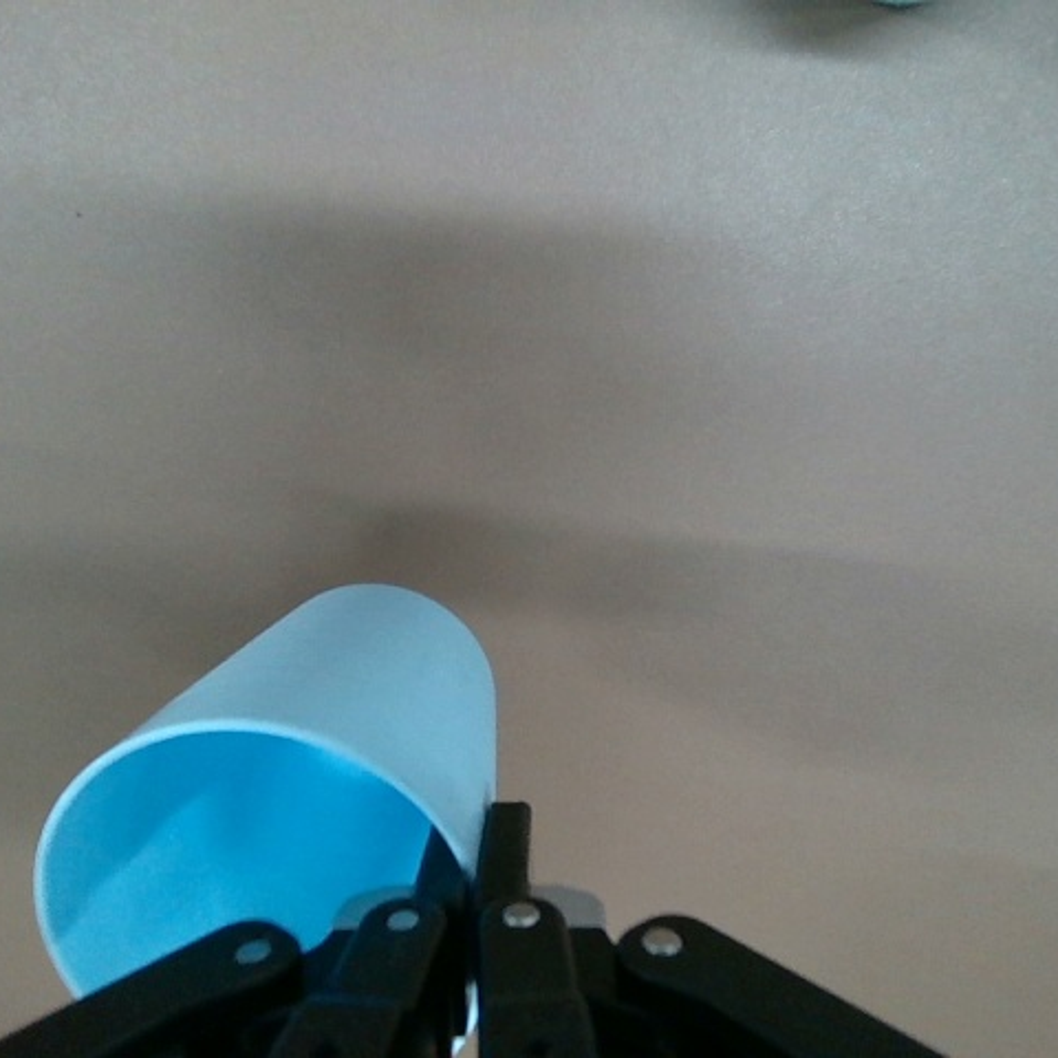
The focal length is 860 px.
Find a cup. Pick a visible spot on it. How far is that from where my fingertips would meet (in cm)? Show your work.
Where the fingertips would meet: at (485, 843), depth ≈ 16.4 cm
Cup: at (287, 787), depth ≈ 20.2 cm
Ahead = object depth − fingertip depth = 20.2 − 16.4 = 3.8 cm
Right of the fingertips ≈ -4.9 cm
Down from the fingertips ≈ 0.1 cm
Distance = √(ahead² + right² + down²) = √(3.8² + (-4.9)² + 0.1²) = 6.2 cm
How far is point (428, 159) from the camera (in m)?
0.252
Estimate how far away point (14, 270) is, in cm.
27.8
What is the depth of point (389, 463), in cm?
28.7
